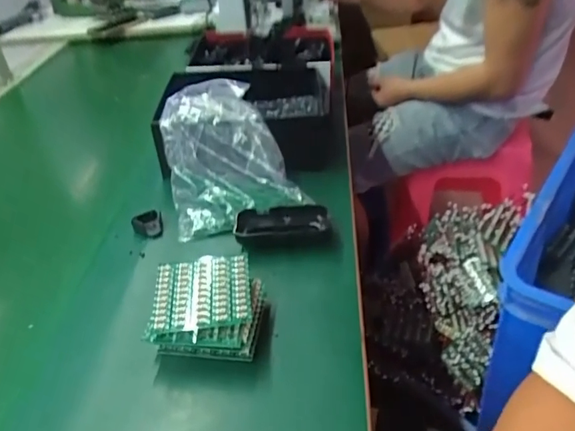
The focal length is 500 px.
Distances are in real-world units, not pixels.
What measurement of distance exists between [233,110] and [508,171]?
1001 mm

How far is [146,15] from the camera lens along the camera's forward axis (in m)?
1.34

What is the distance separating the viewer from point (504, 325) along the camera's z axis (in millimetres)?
625

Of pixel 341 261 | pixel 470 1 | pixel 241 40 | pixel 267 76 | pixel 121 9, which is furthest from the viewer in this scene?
pixel 121 9

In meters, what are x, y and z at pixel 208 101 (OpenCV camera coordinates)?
(-0.103, -0.149, 0.647)

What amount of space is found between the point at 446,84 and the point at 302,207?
0.94 m

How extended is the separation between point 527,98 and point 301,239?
913 mm

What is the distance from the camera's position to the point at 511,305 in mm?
587

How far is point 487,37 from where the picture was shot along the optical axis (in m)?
1.04

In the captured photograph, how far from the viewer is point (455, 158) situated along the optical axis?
1.27m

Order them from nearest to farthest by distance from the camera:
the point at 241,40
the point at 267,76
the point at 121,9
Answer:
the point at 267,76 < the point at 241,40 < the point at 121,9

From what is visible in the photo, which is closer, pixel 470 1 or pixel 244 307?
pixel 244 307

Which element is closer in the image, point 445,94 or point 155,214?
point 155,214

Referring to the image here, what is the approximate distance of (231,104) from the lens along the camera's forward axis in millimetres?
645

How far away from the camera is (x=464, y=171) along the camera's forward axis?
132.8 centimetres

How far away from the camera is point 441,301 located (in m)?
0.88

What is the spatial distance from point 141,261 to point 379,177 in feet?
2.48

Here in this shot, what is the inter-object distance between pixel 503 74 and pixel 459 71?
19.4cm

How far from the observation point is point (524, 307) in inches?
22.58

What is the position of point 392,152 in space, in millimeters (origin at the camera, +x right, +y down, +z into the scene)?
(244, -146, 1153)

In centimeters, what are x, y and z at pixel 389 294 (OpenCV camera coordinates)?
(18.9, 14.7, 92.3)

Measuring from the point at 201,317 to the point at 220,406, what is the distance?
76mm

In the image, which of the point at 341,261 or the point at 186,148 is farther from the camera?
the point at 186,148
